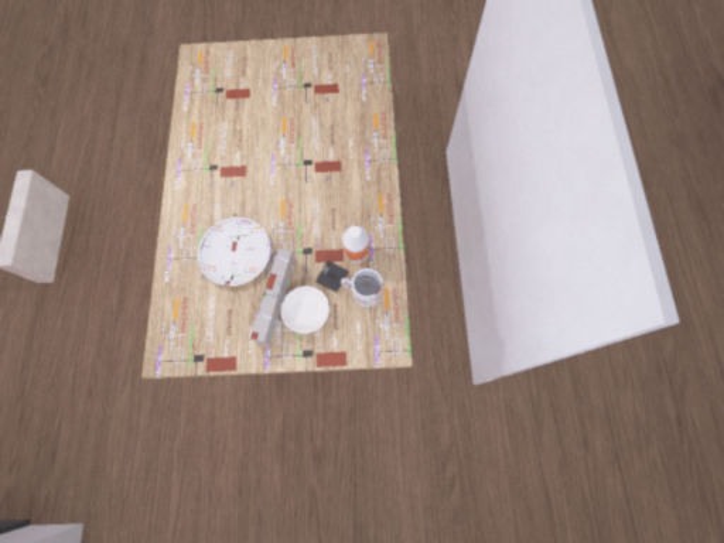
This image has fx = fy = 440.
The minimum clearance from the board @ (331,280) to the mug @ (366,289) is 2 cm.
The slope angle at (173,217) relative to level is 0 degrees.
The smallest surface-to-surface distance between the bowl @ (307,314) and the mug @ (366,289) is 5 cm.
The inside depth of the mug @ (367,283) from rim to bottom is 9 cm.
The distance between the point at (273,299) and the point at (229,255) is 21 cm.
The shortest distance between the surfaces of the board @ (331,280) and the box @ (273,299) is 7 cm.
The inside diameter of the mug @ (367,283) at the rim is 7 cm.
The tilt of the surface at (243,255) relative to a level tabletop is 0 degrees.
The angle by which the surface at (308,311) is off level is 0 degrees.
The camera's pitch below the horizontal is 72 degrees.
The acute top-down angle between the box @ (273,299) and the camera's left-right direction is 77 degrees.
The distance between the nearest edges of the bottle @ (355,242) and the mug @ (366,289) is 5 cm.
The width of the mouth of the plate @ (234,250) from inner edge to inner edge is 19 cm.
